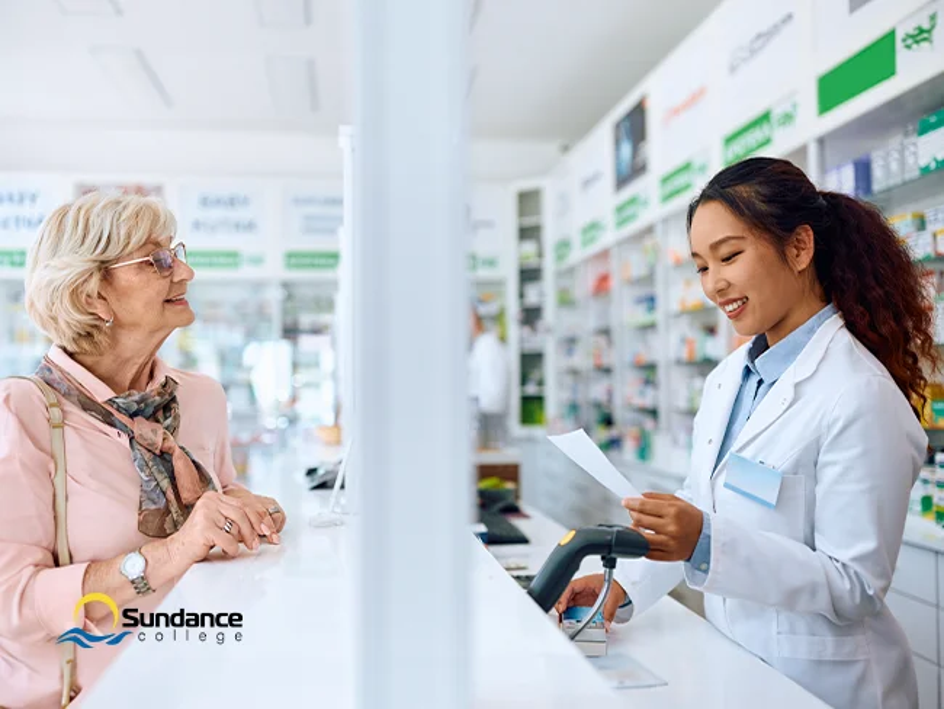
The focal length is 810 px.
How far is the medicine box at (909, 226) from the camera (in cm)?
293.8
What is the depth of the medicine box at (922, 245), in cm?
284.9
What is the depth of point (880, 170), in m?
3.033
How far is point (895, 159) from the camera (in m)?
2.955
